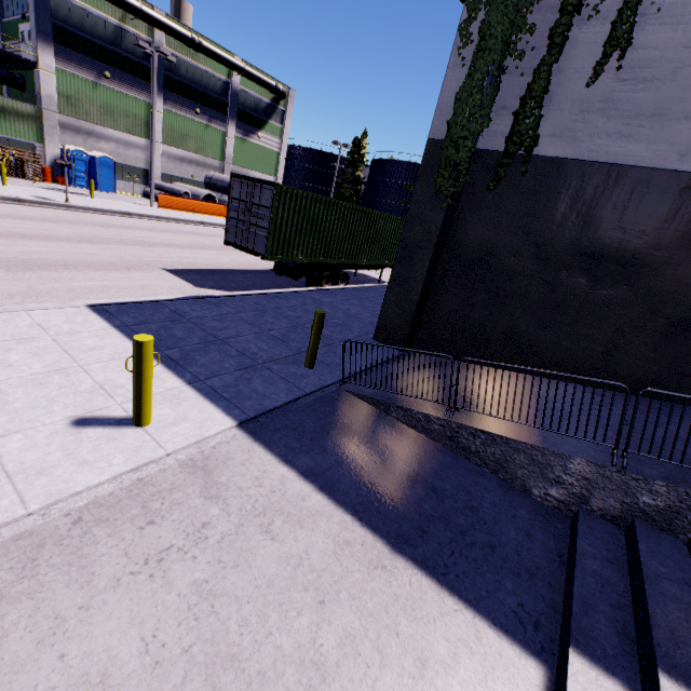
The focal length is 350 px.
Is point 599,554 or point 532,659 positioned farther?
point 599,554

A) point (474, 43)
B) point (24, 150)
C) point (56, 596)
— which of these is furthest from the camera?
point (24, 150)

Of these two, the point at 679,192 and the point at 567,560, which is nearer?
the point at 567,560

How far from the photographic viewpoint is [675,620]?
9.93ft

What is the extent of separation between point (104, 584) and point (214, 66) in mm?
44659

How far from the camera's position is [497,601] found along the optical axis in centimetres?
332

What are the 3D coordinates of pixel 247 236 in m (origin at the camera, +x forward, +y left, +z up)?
(11.69, 3.31, 3.67)

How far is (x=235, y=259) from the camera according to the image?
1658cm

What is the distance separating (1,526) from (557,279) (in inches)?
354

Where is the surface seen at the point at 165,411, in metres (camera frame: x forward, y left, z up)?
(4.73, 2.46, -0.91)

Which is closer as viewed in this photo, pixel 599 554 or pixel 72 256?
pixel 599 554

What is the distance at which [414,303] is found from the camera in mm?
8625

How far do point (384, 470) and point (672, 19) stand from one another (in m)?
8.61

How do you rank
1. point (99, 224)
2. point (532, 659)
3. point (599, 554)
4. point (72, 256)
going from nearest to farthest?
point (532, 659)
point (599, 554)
point (72, 256)
point (99, 224)

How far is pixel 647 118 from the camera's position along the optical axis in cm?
605

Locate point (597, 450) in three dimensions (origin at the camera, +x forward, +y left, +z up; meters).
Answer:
(4.66, -3.40, -1.42)

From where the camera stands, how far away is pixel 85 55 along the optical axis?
26812mm

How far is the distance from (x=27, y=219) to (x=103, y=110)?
21.5m

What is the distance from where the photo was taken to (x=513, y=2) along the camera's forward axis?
635 centimetres

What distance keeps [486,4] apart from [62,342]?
9965mm

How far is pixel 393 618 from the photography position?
2975 mm

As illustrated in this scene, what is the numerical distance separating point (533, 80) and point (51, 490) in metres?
9.93

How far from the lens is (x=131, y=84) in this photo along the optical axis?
2969cm
